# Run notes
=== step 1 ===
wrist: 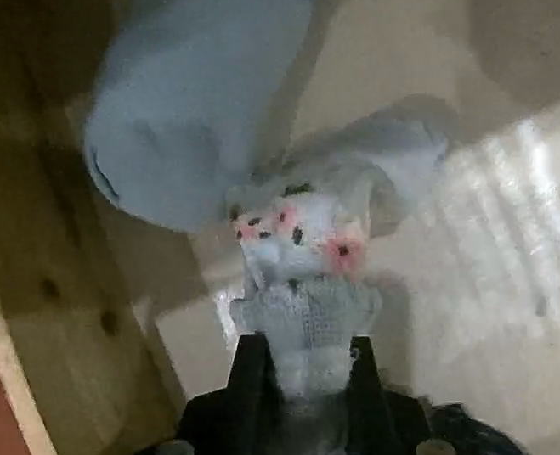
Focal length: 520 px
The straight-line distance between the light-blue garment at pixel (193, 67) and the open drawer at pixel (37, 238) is 3.0 in.
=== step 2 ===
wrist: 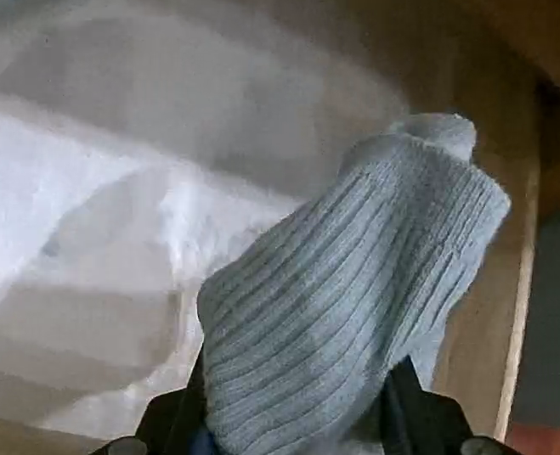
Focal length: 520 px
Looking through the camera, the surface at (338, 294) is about 3.9 in away.
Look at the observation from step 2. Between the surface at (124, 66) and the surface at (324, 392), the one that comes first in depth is the surface at (324, 392).
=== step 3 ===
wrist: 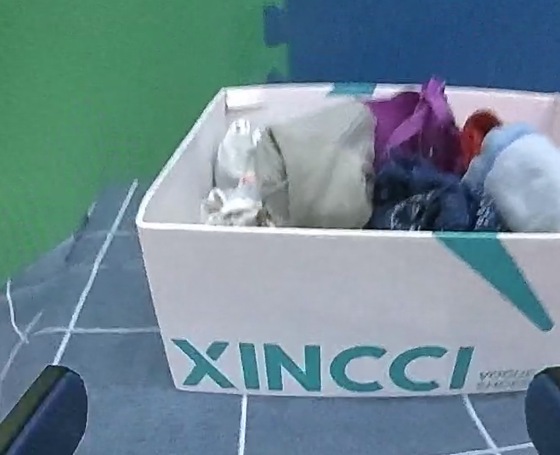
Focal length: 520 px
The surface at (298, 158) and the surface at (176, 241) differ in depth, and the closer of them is the surface at (176, 241).
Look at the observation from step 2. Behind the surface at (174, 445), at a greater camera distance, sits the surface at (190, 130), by 5.0 in.
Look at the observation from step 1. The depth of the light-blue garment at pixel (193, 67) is 5.3 in.
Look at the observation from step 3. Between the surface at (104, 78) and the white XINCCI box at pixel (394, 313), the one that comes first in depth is the white XINCCI box at pixel (394, 313).
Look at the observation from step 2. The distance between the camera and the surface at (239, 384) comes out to 3.8 in.
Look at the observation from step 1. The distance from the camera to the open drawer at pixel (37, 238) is 6.3 in.
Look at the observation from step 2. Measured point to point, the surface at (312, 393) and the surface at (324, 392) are 0.1 in apart.
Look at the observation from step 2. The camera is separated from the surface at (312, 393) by 3.8 in.
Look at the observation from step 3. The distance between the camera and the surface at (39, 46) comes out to 21.4 in.
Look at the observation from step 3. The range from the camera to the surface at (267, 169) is 11.3 in.
